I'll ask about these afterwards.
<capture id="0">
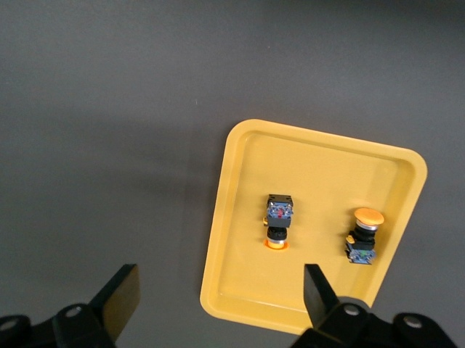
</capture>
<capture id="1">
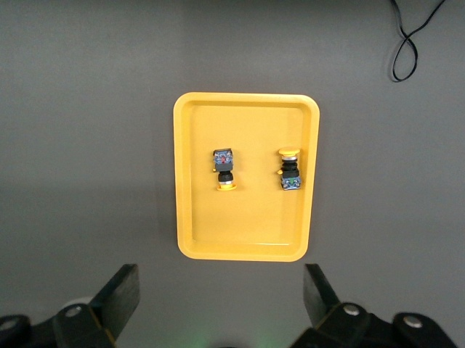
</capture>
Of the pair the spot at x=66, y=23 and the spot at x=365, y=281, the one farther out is the spot at x=365, y=281.
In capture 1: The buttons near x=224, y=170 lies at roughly 52.9 centimetres from the camera.
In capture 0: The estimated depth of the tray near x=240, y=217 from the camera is 43.3 centimetres.
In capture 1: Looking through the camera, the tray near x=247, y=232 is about 59.4 centimetres away.
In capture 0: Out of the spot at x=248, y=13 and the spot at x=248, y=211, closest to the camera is the spot at x=248, y=13.
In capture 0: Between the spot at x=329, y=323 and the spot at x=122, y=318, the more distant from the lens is the spot at x=122, y=318.
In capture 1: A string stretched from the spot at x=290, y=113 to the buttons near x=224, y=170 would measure 16.6 centimetres.
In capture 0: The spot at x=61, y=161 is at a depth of 43.4 centimetres.
